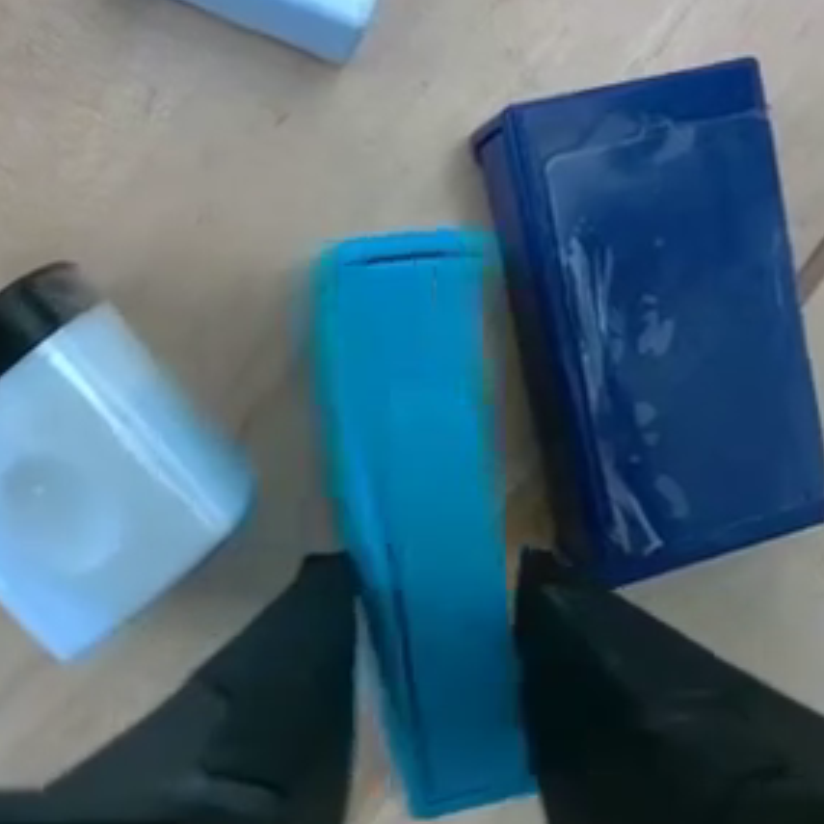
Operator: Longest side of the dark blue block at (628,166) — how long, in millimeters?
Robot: Around 60 mm long.
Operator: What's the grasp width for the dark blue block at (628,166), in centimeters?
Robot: Roughly 3.5 cm.
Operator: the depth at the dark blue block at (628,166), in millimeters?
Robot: About 112 mm.
